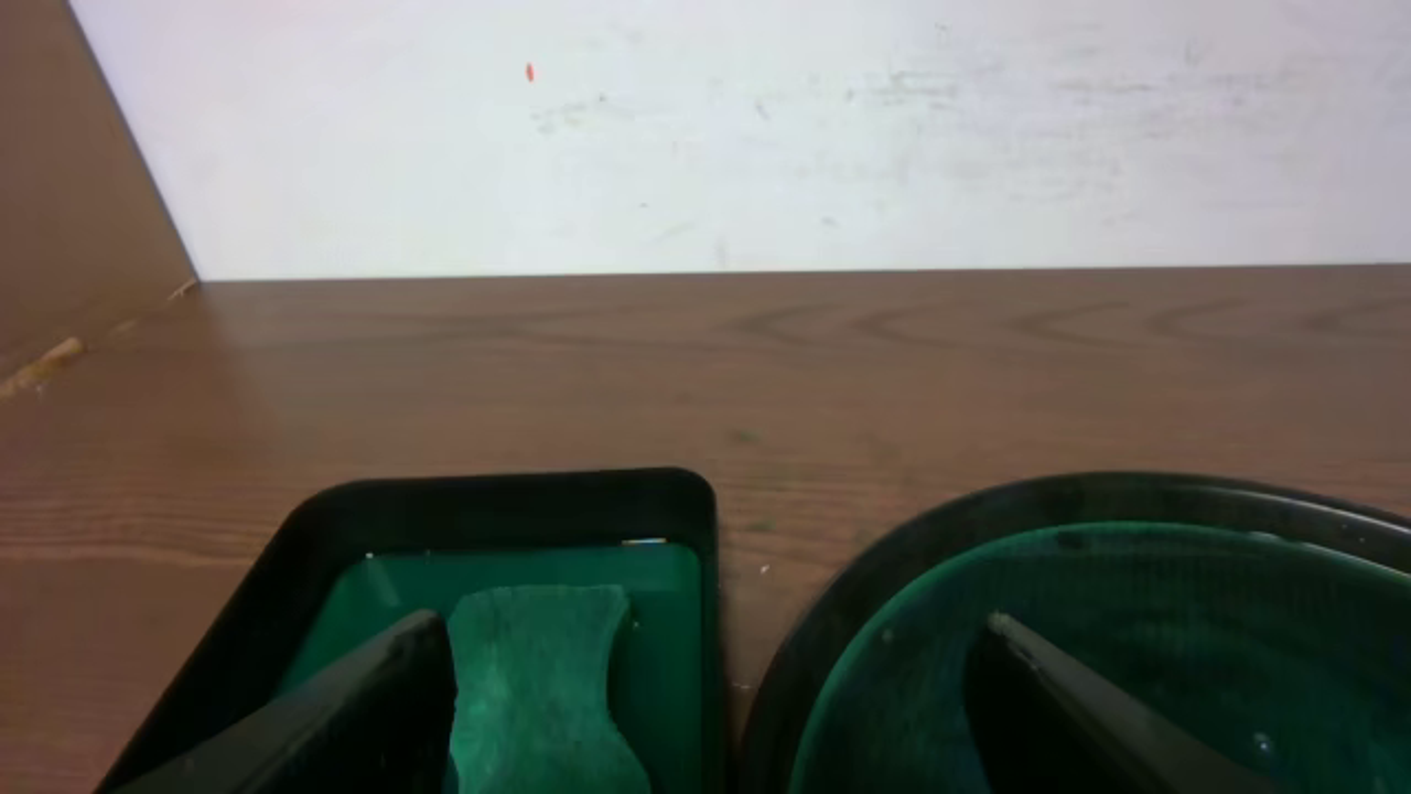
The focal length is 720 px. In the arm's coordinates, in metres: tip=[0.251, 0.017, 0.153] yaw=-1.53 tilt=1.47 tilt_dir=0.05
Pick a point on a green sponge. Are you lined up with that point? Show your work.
Green sponge: pixel (536, 739)
Spot straight below the gripper: below the image
Gap right in the image ≈ -0.061 m
Gap up in the image ≈ 0.075 m
Image right, in the arm's axes = (cos(yaw), sin(yaw)) = (cos(-1.53), sin(-1.53)) = (0.041, -0.999)
Image up, in the arm's axes = (-sin(yaw), cos(yaw)) = (0.999, 0.041)
Move = gap right * image right + gap up * image up = -0.061 * (0.041, -0.999) + 0.075 * (0.999, 0.041) = (0.072, 0.064) m
Target = tip + move = (0.251, 0.017) + (0.072, 0.064) = (0.323, 0.081) m
Distance to move = sqrt(0.072^2 + 0.064^2) = 0.096 m
Lined up (within 0.02 m)? 0.096 >= 0.02, so no
